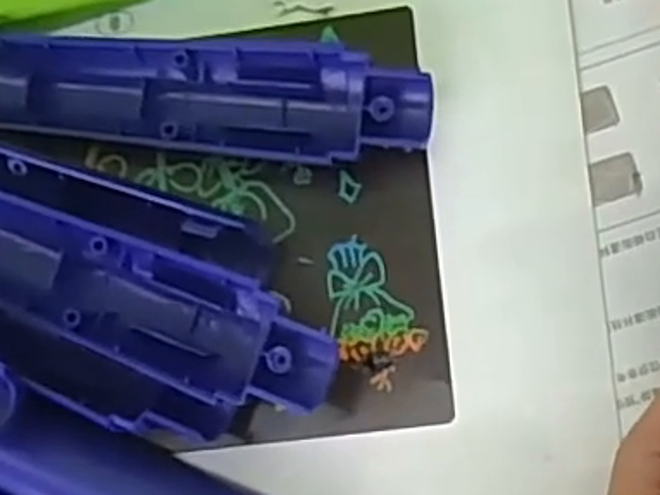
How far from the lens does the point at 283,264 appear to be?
0.346 metres

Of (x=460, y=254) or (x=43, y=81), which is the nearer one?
(x=460, y=254)

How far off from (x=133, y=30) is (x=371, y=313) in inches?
5.15

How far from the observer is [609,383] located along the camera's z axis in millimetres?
312

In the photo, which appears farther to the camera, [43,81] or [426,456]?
[43,81]

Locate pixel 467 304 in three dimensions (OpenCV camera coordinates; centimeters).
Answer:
(4.7, 1.9, 32.8)

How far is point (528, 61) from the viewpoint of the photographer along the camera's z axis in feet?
1.111

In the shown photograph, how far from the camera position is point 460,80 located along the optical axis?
344mm

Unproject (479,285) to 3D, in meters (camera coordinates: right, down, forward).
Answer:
(0.051, 0.013, 0.328)

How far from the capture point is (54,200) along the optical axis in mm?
348

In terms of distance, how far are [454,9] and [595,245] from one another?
0.096m

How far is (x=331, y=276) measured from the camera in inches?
13.43

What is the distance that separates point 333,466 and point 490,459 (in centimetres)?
5.3

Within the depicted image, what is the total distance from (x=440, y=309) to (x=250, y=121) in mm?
92

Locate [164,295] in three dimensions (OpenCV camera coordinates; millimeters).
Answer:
(-53, 17, 337)

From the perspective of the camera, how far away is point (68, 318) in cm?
33.3

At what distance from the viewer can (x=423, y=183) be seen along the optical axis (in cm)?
34.0

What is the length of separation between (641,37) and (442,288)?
0.360ft

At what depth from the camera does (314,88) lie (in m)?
0.348

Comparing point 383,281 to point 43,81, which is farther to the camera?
point 43,81

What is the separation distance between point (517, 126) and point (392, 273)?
6.6cm
